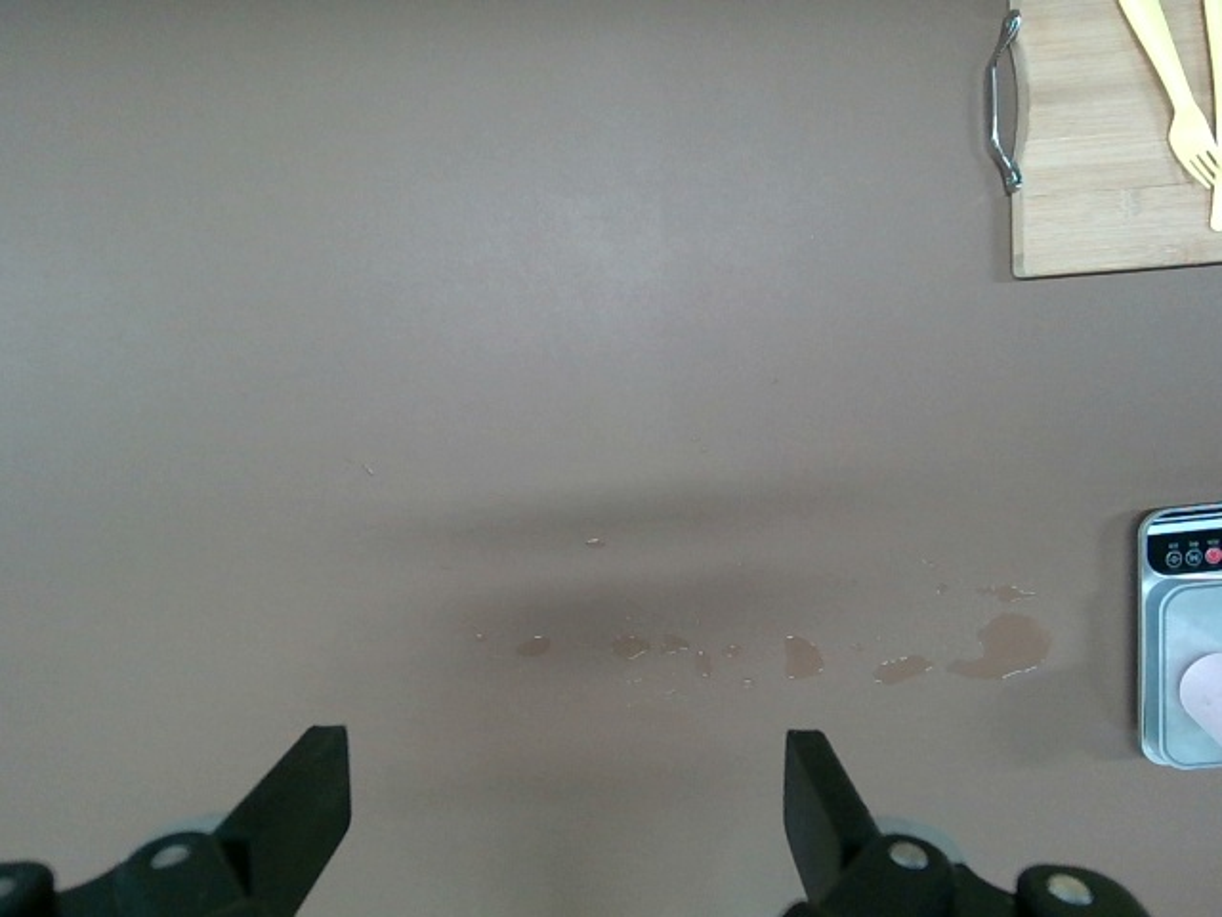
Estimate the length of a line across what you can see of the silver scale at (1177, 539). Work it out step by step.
Real size ~ 19.5 cm
Edge pixels: (1179, 509), (1179, 767)
Size in pixels = 767 - 509 = 258 px
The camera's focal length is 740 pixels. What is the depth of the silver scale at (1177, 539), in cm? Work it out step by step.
Depth = focal length * real size / size in pixels = 740 * 19.5 / 258 = 55.9 cm
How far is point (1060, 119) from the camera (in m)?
0.510
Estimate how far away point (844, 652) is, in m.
0.572
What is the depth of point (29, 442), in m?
0.548
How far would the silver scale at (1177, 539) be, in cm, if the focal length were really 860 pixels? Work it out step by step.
Depth = focal length * real size / size in pixels = 860 * 19.5 / 258 = 65.0 cm
